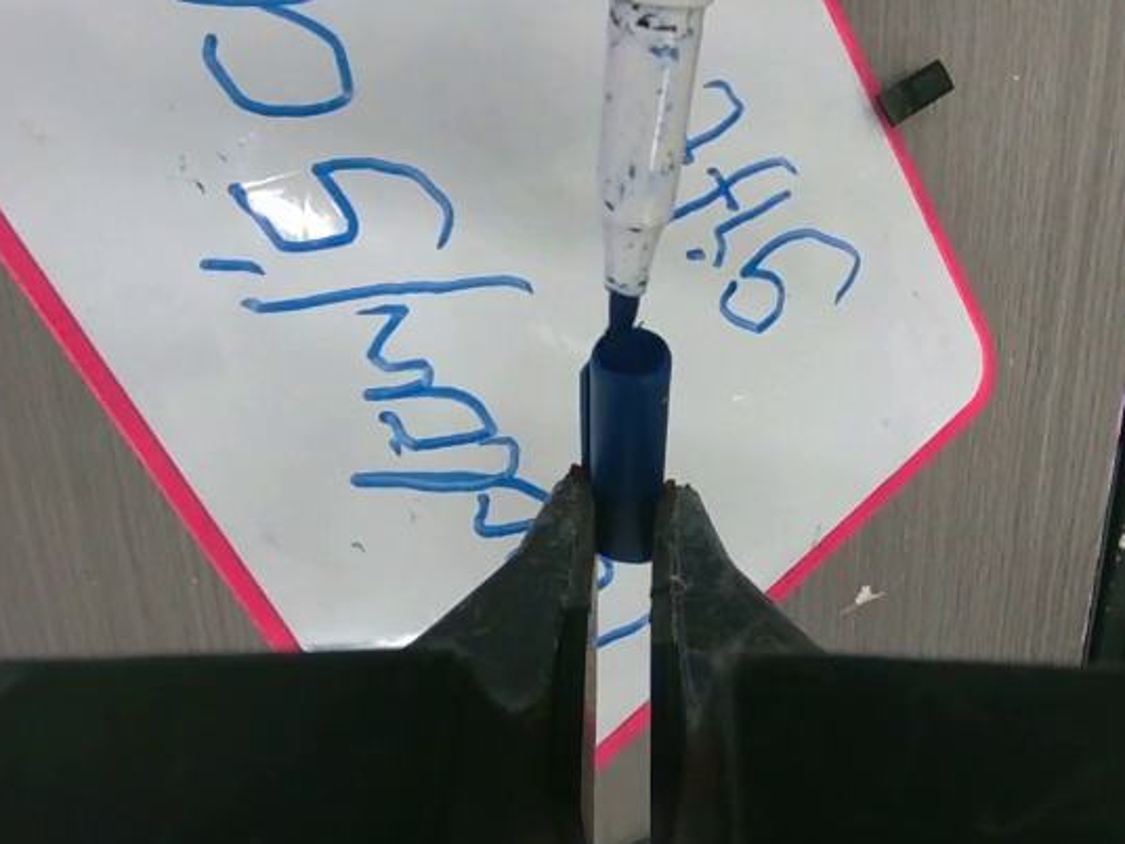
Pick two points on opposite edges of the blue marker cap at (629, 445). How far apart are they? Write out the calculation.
Actual size ≈ 1.2 cm
Opposite edges: (582, 445), (664, 445)
Apparent size = 664 - 582 = 82 px
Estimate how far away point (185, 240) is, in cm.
22.7
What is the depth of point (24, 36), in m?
0.212
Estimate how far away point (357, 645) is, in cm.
24.1
